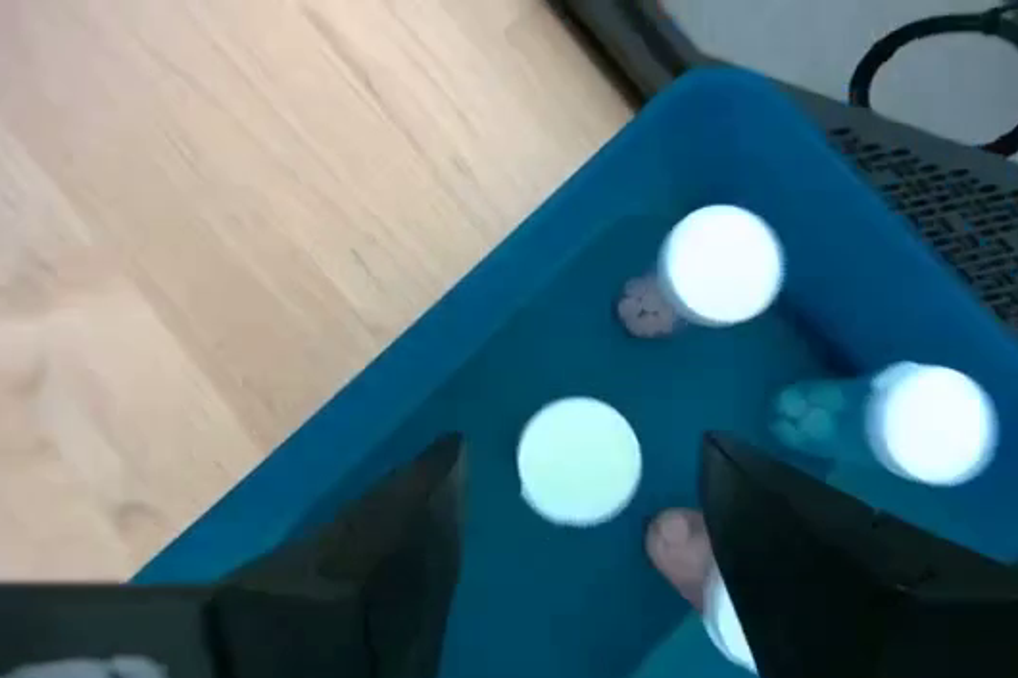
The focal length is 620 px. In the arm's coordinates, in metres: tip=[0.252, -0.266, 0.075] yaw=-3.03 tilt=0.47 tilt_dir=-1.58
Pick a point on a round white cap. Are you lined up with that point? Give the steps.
Round white cap: pixel (581, 458)
Where the gripper would land: (566, 448)
Error right in the picture ≈ 0.004 m
Error up in the picture ≈ -0.002 m
Picture right, in the arm's axes = (cos(yaw), sin(yaw)) = (cos(-3.03), sin(-3.03)) = (-0.994, -0.111)
Picture up, in the arm's axes = (-sin(yaw), cos(yaw)) = (0.111, -0.994)
Move = error right × picture right + error up × picture up = 0.004 × (-0.994, -0.111) + (-0.002) × (0.111, -0.994) = (-0.004, 0.002) m
New position = tip + move = (0.252, -0.266) + (-0.004, 0.002) = (0.248, -0.264) m
Distance to move = √((-0.004)² + 0.002²) = 0.004 m
Lined up (within 0.02 m)? 0.004 < 0.02, so yes
